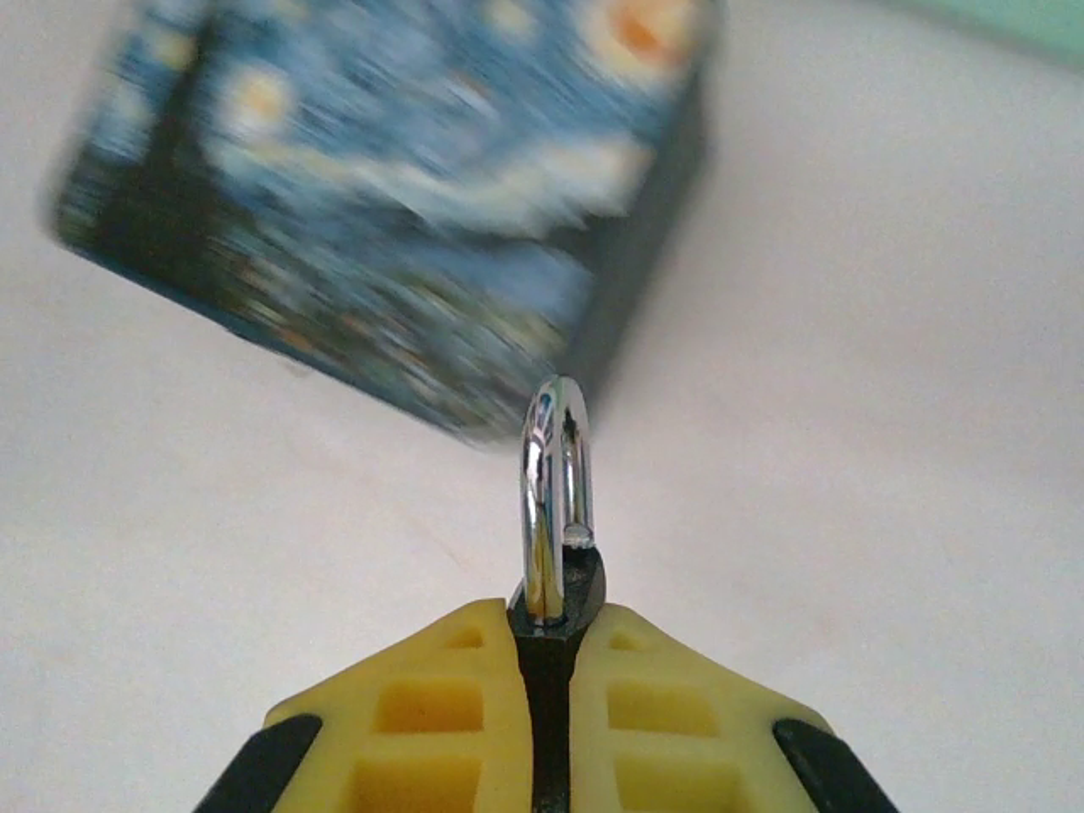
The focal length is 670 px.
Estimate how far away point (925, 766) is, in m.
0.19
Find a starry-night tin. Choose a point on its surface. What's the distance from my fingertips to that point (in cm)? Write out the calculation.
Where the fingertips would meet: pixel (548, 644), depth ≈ 9.4 cm
Starry-night tin: pixel (419, 195), depth ≈ 16.9 cm
Ahead = object depth − fingertip depth = 16.9 − 9.4 = 7.5 cm
Right of the fingertips ≈ -3.2 cm
Down from the fingertips ≈ -8.7 cm
Distance = √(ahead² + right² + down²) = √(7.5² + (-3.2)² + (-8.7)²) = 11.9 cm
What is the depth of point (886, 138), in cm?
21.2
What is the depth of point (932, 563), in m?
0.19
